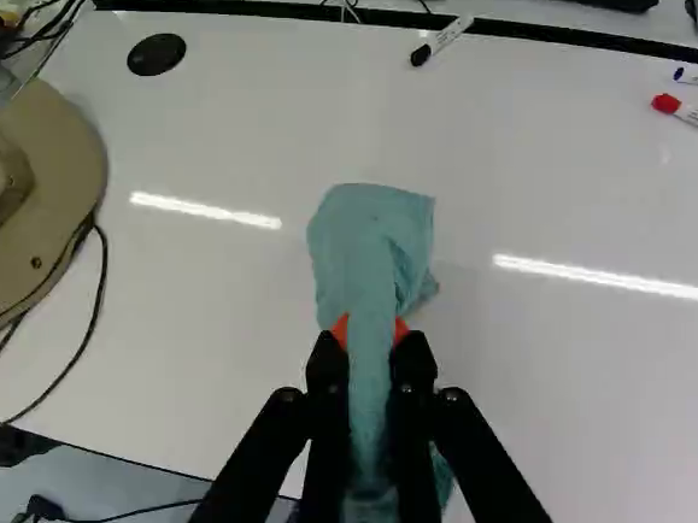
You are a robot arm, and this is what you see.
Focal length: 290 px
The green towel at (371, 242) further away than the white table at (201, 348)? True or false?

False.

